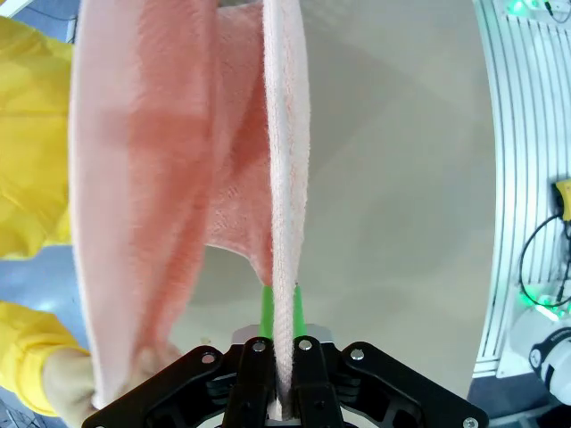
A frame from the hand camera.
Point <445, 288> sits 465 millimeters from the camera.
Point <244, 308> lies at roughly 531 millimeters from the camera.
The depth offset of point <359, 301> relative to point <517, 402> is -903 millimeters.
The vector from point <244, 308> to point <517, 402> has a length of 2010 millimeters.
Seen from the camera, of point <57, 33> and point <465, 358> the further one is point <57, 33>.
